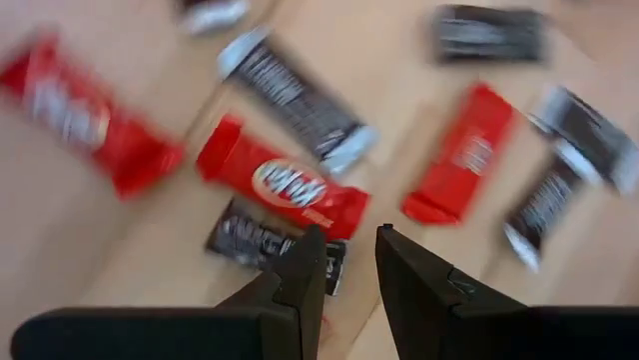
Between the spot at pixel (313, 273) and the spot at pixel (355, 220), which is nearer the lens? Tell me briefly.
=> The spot at pixel (313, 273) is the nearer one.
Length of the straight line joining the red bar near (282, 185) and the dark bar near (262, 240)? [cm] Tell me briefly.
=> Looks like 3.0 cm.
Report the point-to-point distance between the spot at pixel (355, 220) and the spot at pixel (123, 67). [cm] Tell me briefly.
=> 14.5 cm
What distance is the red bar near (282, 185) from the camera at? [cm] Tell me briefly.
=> It's 16.7 cm away.
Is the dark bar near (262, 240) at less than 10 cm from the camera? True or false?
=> False.
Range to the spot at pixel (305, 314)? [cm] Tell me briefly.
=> That's 6.3 cm.
